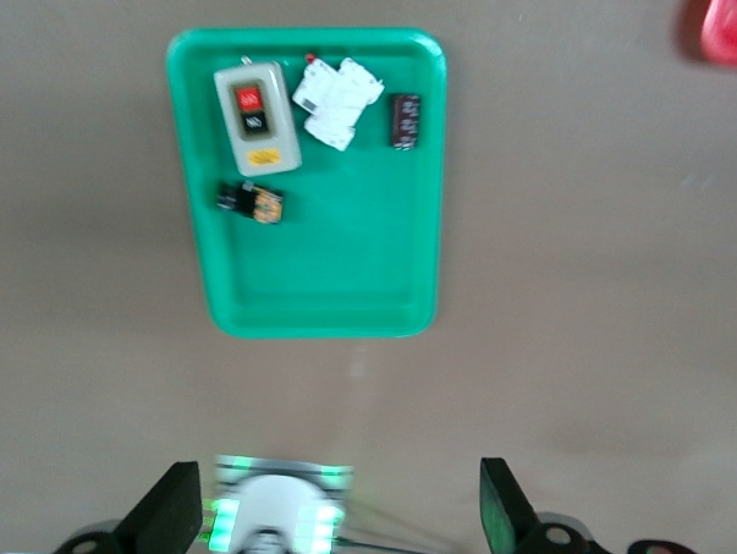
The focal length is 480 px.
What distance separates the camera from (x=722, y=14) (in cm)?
44.6

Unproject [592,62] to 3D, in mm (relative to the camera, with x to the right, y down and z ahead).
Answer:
(221, -211, 468)

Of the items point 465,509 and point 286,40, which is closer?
point 286,40

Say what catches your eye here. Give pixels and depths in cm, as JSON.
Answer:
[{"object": "green tray", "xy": [333, 272], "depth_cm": 56.1}]

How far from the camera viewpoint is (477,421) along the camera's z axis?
660 mm

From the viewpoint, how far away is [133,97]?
0.48 meters

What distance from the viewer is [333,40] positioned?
16.94 inches

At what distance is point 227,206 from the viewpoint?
1.612 ft

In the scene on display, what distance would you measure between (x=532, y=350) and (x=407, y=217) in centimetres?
24.7

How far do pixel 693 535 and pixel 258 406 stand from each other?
0.74 meters

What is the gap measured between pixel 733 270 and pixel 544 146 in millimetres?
293

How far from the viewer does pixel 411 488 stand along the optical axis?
0.72 m

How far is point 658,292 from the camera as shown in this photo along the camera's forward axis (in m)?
0.57

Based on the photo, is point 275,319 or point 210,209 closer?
point 210,209

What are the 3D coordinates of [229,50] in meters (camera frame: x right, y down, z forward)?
(-0.127, -0.205, 0.435)

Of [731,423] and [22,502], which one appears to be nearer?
[731,423]

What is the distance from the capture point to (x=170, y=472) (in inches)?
5.48

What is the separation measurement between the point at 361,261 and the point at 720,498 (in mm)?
695
